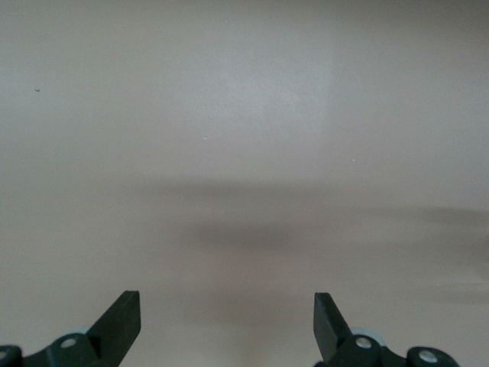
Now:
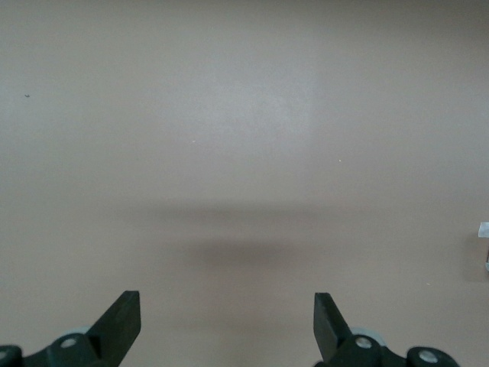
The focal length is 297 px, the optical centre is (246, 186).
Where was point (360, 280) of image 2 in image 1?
[369, 280]
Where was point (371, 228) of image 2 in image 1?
[383, 228]
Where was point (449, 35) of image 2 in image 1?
[475, 30]
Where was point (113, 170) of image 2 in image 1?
[124, 167]
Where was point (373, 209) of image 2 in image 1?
[385, 209]
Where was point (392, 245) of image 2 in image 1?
[403, 245]
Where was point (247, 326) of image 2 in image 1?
[255, 321]
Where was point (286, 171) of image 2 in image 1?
[298, 170]
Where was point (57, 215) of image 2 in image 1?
[69, 210]
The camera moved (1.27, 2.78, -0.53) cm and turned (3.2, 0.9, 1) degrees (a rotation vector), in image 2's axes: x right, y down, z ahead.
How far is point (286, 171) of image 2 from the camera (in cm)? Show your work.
In image 1: (298, 170)
Lens distortion: small
With the camera's turn undone = (298, 170) rotated by (-3.2, -0.9, -1) degrees = (293, 186)
Disparity in y = 186 - 171 = 15 px
Pixels from centre = 186 - 186 = 0 px
Depth = (focal length * move down - pixels from centre * move ahead) / disparity = (297 * 2.78 - 0 * (-0.53)) / 15 = (825.66 - 0) / 15 = 825.66 / 15 = 55.0 cm
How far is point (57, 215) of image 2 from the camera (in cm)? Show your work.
In image 1: (69, 210)
Lens distortion: small
With the camera's turn undone = (69, 210) rotated by (-3.2, -0.9, -1) degrees = (62, 230)
Disparity in y = 230 - 215 = 15 px
Pixels from centre = 230 - 186 = 44 px
Depth = (focal length * move down - pixels from centre * move ahead) / disparity = (297 * 2.78 - 44 * (-0.53)) / 15 = (825.66 - (-23.32)) / 15 = 848.98 / 15 = 56.6 cm
